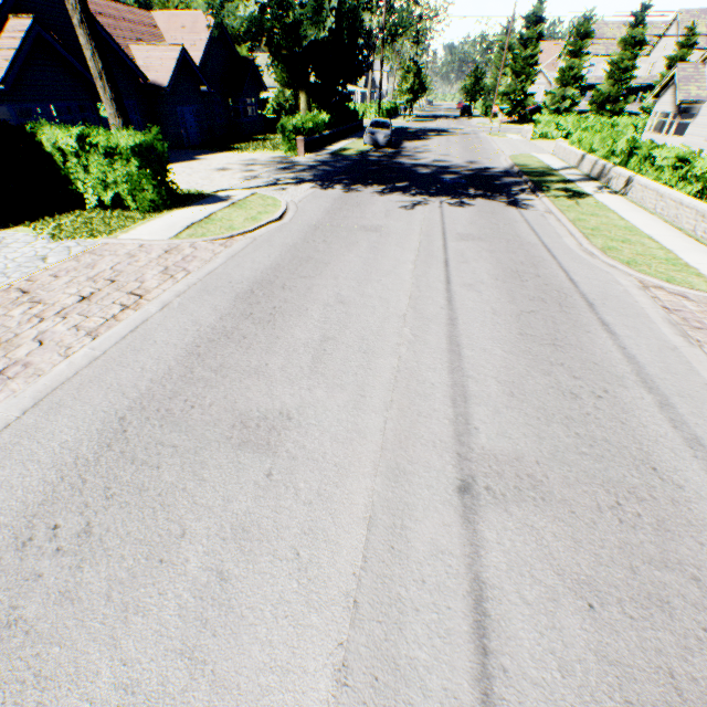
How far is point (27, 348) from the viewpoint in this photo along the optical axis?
5320mm

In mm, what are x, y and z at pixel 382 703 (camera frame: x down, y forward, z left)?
(2330, 2355, -195)

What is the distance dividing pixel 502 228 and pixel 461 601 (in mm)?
10609

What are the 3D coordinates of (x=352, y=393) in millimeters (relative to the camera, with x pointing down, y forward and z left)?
(543, 4762, 7)

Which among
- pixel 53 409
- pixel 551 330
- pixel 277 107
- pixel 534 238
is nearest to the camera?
pixel 53 409

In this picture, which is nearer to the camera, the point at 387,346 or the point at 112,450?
the point at 112,450

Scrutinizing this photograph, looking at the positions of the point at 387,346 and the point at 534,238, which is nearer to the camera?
the point at 387,346

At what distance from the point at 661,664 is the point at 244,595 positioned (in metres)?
3.11

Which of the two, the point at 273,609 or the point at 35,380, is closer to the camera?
the point at 273,609

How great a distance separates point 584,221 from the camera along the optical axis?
11.3 metres

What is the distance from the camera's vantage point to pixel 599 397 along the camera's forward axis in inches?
189

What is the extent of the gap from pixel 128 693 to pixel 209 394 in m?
2.91

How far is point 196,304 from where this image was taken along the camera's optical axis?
6.59 m

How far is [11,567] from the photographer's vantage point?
2.96 metres

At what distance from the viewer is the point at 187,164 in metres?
18.7

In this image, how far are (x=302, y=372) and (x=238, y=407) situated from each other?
1.02 meters

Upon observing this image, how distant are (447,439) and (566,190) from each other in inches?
609

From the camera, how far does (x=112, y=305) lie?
6.46 meters

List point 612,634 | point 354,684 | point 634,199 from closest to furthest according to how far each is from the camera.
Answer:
1. point 354,684
2. point 612,634
3. point 634,199

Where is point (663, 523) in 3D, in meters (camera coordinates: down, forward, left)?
(1.63, 3.39, -2.97)

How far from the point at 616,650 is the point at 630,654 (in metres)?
0.09

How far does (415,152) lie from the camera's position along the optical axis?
23984 millimetres

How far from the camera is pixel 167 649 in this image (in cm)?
255
